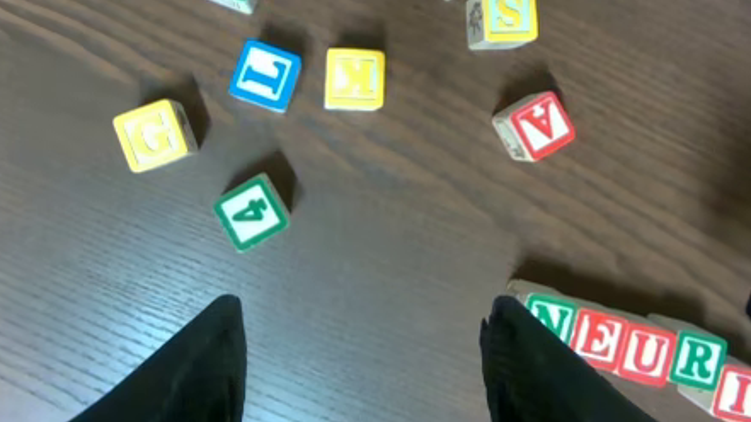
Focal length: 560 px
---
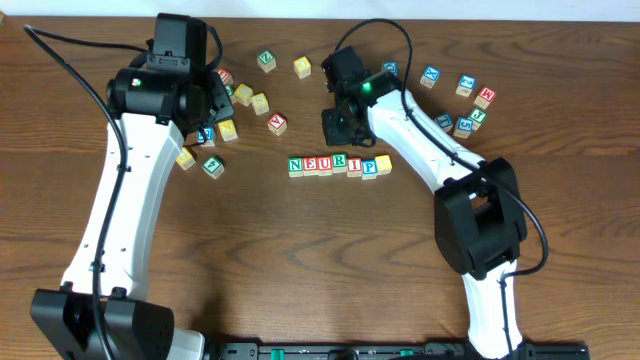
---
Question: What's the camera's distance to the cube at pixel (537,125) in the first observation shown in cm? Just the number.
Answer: 29.9

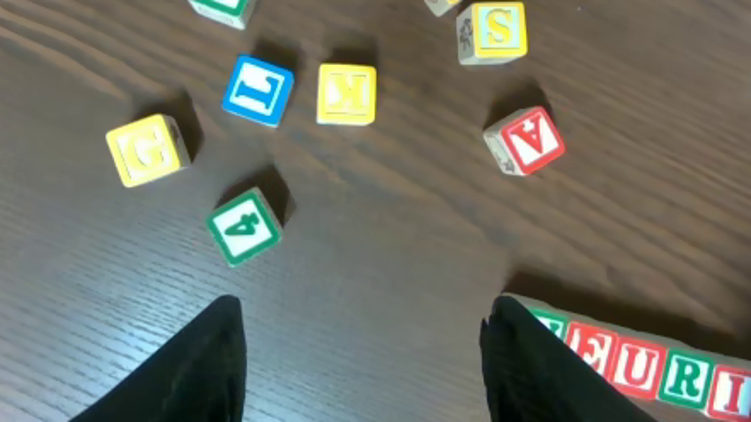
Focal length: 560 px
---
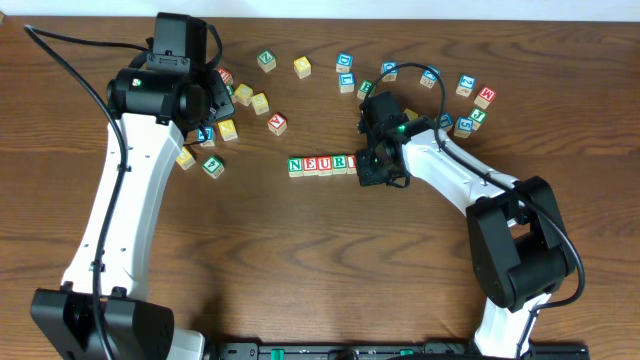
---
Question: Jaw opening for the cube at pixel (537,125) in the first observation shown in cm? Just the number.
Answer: 4.0

